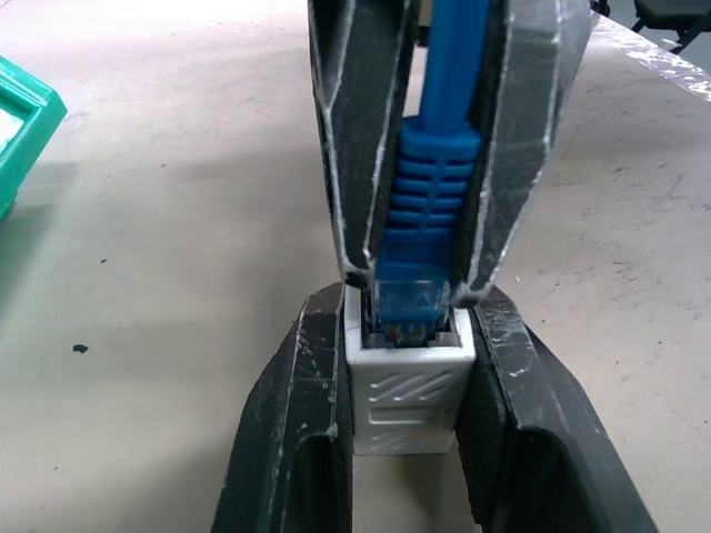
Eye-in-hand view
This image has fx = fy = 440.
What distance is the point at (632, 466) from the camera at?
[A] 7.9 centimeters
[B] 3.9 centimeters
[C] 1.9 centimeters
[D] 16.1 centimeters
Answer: [A]
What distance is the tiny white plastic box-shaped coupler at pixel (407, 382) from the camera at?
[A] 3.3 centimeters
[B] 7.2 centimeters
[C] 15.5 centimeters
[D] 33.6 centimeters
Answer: [B]
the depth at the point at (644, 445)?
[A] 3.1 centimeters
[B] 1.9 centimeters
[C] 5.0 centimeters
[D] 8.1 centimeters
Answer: [D]
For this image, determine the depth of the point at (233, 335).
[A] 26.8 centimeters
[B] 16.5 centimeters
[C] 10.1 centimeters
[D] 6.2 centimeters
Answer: [C]
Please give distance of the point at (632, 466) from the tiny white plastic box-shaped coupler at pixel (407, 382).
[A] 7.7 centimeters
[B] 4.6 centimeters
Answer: [B]
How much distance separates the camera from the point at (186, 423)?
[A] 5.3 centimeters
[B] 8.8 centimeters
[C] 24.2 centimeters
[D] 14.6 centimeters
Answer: [B]
